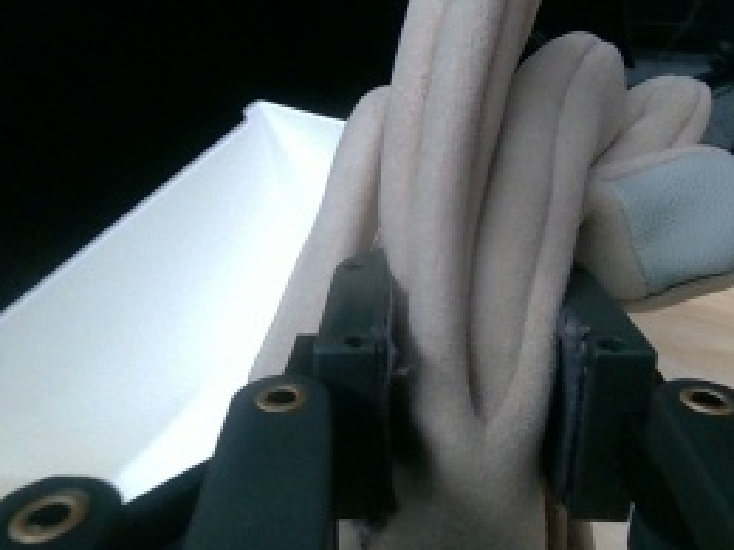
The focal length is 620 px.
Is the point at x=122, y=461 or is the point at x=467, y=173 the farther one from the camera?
The point at x=122, y=461
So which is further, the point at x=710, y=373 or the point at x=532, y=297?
The point at x=710, y=373
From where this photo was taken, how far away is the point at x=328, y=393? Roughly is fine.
About 7 cm
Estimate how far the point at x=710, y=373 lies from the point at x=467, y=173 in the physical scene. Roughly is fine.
About 28 cm
